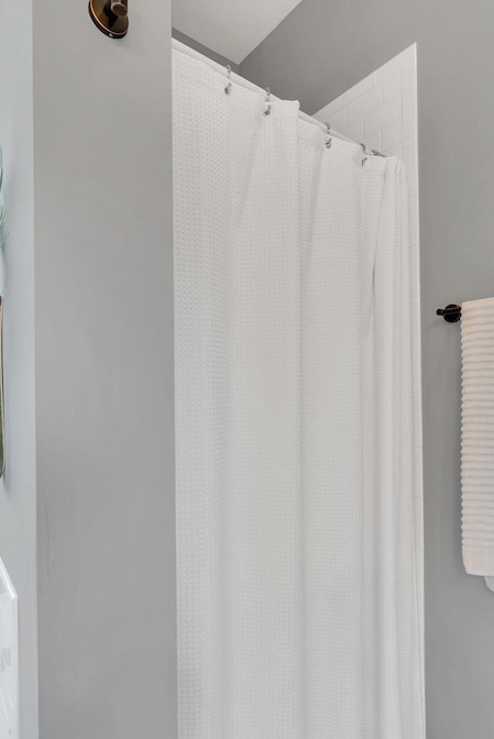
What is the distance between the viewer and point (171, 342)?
0.61 meters

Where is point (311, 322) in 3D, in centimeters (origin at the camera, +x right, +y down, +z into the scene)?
(16, -11, 111)

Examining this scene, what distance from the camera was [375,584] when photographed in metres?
1.20

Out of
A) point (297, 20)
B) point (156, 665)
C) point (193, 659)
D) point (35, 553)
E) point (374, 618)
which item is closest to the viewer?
point (35, 553)

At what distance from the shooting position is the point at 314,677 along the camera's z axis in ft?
3.47

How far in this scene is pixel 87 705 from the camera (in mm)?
502

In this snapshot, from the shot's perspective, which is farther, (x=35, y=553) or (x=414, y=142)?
(x=414, y=142)

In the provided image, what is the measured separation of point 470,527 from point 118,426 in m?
0.96

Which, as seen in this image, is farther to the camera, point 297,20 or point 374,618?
point 297,20

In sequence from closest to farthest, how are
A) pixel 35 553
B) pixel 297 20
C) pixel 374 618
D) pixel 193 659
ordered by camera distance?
1. pixel 35 553
2. pixel 193 659
3. pixel 374 618
4. pixel 297 20

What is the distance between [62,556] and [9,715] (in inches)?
11.3

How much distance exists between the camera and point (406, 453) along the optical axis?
125 cm

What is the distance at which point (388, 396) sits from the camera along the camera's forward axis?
1.21 metres

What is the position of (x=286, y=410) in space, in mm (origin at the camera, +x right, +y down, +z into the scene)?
(90, 95, 998)

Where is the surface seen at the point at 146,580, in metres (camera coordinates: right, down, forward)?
(-0.12, 0.27, 0.56)

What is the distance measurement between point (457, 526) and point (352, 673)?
48cm

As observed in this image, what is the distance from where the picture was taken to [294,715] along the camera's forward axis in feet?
3.00

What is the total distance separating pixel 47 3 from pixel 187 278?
1.30ft

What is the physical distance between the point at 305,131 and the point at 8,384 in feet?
2.94

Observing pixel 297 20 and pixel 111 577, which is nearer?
pixel 111 577

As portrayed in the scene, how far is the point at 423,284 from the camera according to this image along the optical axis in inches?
52.7

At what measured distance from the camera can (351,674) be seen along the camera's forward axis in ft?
3.42

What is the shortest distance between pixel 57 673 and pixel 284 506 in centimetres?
57
